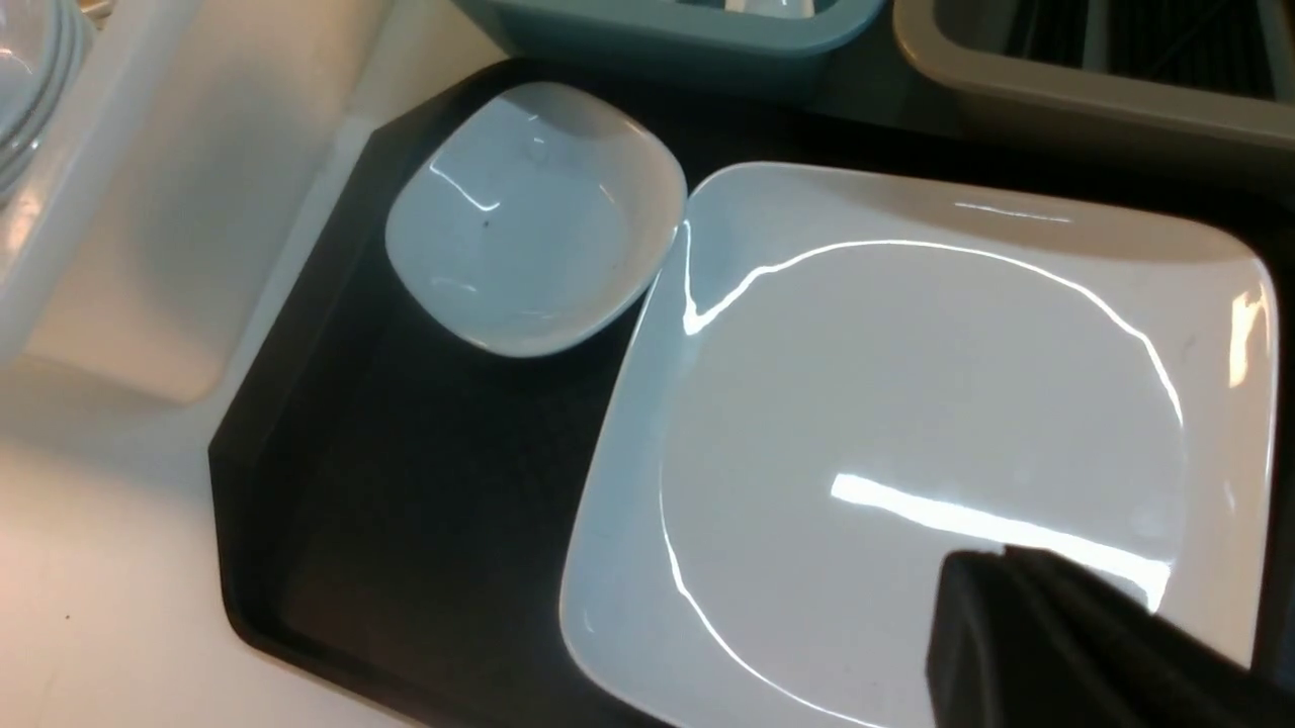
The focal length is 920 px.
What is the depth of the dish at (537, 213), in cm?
41.9
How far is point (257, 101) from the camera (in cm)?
42.5
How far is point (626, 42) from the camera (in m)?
0.394
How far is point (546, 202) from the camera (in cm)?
44.7
